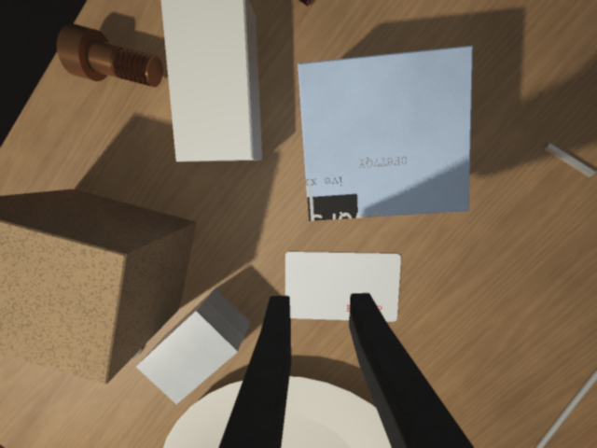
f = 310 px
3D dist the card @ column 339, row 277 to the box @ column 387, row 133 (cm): 11.8
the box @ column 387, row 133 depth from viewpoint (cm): 15.8
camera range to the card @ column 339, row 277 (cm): 23.7
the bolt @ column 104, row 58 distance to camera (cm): 19.5
